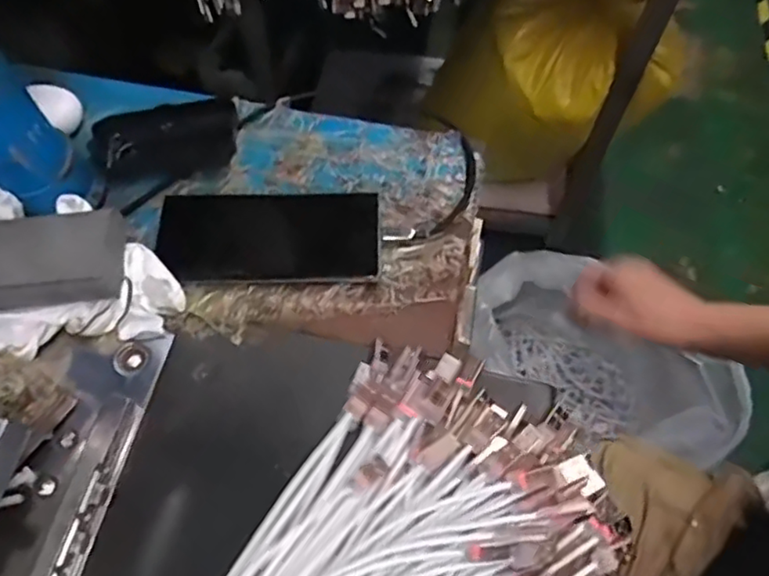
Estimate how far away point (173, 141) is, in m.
0.469
